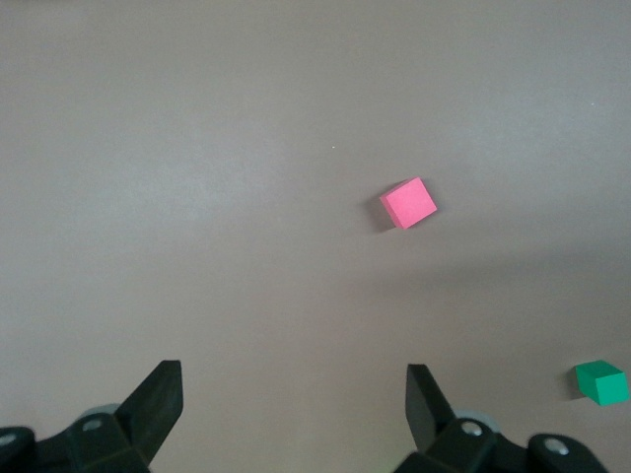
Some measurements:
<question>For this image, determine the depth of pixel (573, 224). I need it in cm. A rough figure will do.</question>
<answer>65 cm or so.</answer>
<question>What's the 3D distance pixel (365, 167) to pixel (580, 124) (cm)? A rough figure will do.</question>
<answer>Looks like 36 cm.</answer>
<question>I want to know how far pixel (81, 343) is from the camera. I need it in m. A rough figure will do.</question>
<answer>About 0.67 m.</answer>
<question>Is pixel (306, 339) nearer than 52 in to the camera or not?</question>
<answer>yes</answer>
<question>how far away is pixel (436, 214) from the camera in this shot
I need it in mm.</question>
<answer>The depth is 646 mm.</answer>
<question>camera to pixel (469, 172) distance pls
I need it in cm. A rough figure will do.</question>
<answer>About 64 cm.</answer>
